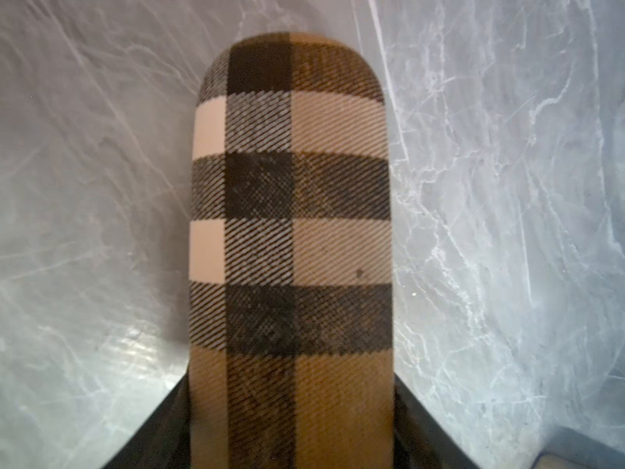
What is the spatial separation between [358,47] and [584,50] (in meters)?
0.143

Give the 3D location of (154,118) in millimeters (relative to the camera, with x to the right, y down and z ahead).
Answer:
(-57, -39, 90)

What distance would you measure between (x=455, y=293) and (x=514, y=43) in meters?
0.124

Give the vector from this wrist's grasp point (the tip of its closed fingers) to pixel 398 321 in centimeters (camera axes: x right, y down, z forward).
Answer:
(5.2, -0.6, 4.7)

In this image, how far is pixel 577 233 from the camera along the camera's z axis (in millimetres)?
182

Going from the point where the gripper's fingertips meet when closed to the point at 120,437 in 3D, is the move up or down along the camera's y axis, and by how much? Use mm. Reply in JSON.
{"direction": "down", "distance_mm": 29}

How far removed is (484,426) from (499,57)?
0.204 meters

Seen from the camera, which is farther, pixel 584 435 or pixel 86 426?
pixel 584 435

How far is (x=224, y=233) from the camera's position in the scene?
0.068 metres

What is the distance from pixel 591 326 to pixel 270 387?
0.821 ft

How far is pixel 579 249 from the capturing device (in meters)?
0.185

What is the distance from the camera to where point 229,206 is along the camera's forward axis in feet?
0.224

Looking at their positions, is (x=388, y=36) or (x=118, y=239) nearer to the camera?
(x=118, y=239)

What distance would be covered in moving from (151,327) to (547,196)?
0.221 m

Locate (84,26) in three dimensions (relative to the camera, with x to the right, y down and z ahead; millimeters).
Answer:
(-75, -64, 79)

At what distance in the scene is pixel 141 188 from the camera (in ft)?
0.300

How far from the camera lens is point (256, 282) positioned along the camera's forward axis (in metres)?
0.067

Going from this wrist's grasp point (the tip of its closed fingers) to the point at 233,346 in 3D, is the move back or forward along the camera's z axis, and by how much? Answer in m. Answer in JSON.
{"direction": "back", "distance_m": 0.029}

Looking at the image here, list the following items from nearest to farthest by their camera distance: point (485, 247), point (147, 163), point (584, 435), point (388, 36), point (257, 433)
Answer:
point (257, 433) → point (147, 163) → point (388, 36) → point (485, 247) → point (584, 435)

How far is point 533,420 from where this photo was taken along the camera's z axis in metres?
0.197

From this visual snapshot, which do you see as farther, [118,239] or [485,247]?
[485,247]

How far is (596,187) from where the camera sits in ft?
0.595

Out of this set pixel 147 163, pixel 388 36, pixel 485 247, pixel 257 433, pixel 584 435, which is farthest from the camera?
pixel 584 435

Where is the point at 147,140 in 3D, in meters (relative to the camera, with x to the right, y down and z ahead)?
(-0.060, -0.032, 0.090)

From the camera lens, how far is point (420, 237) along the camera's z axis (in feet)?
0.456

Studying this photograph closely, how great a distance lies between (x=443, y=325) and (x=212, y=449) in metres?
0.131

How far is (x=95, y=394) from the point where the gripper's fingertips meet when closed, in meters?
0.078
